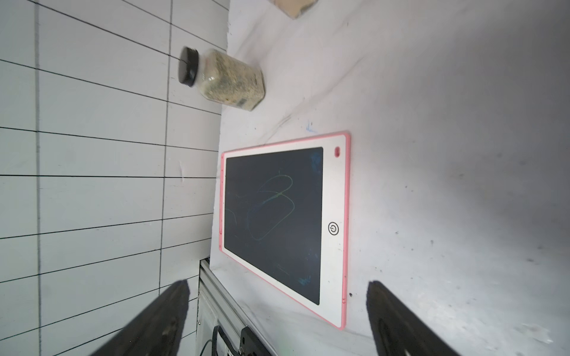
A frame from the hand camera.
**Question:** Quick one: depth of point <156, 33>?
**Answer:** 37.1 cm

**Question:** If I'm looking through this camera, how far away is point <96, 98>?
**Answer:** 32.7 cm

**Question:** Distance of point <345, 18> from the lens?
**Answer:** 20.9 cm

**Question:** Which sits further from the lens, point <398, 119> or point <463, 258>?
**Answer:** point <398, 119>

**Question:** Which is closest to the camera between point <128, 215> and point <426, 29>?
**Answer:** point <426, 29>

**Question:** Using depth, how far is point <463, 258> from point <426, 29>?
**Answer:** 16.1 cm

